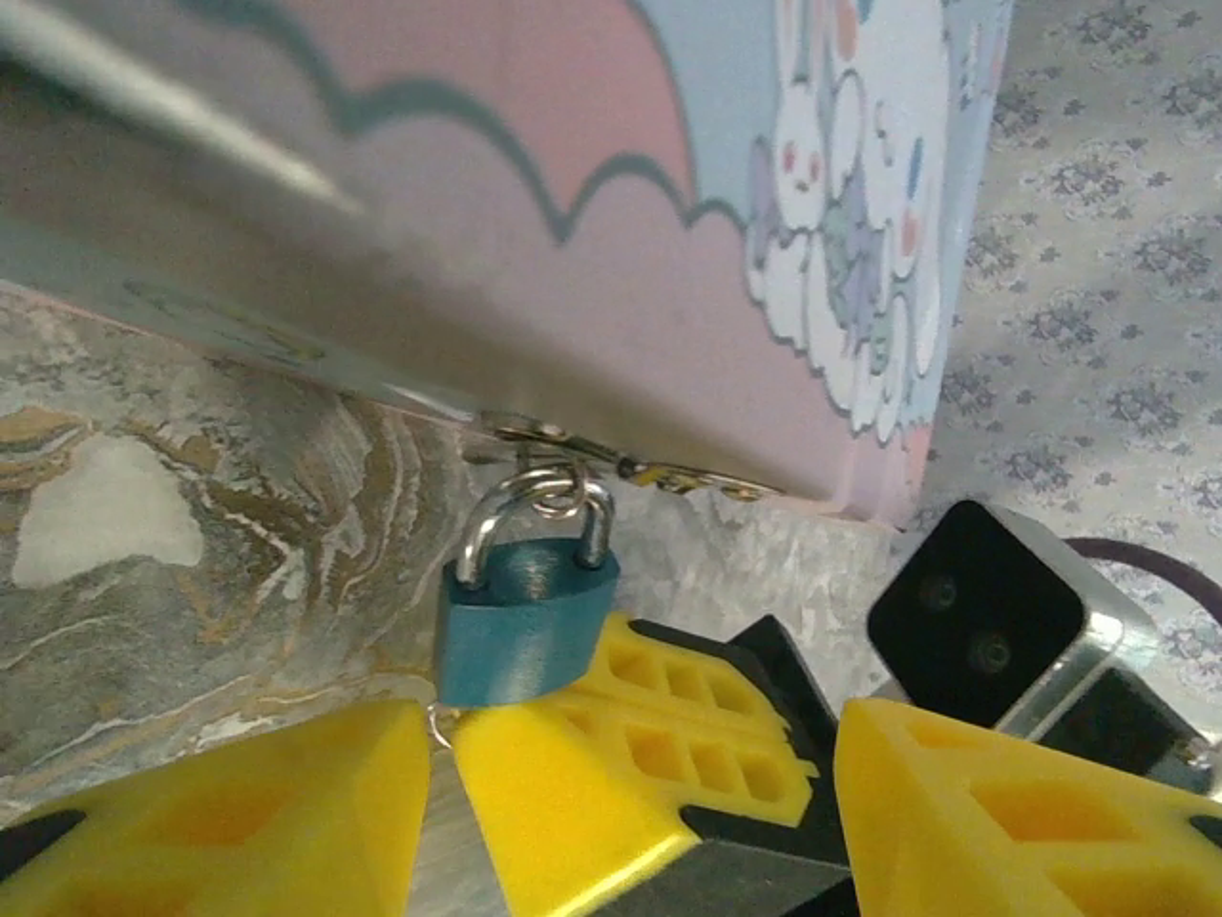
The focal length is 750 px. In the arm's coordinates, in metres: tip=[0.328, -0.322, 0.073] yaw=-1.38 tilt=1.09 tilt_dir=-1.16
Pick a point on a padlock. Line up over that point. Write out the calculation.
Padlock: pixel (526, 616)
Where the gripper would land: (318, 637)
Gap right in the picture ≈ 0.008 m
Gap up in the picture ≈ 0.009 m
Picture right, in the arm's axes = (cos(yaw), sin(yaw)) = (cos(-1.38), sin(-1.38)) = (0.190, -0.982)
Picture up, in the arm's axes = (-sin(yaw), cos(yaw)) = (0.982, 0.190)
Move = gap right × picture right + gap up × picture up = 0.008 × (0.190, -0.982) + 0.009 × (0.982, 0.190) = (0.010, -0.006) m
New position = tip + move = (0.328, -0.322) + (0.010, -0.006) = (0.338, -0.328) m
Length of the move = √(0.010² + (-0.006)²) = 0.012 m
Lined up to begin with (within 0.02 m)? 0.012 < 0.02, so yes
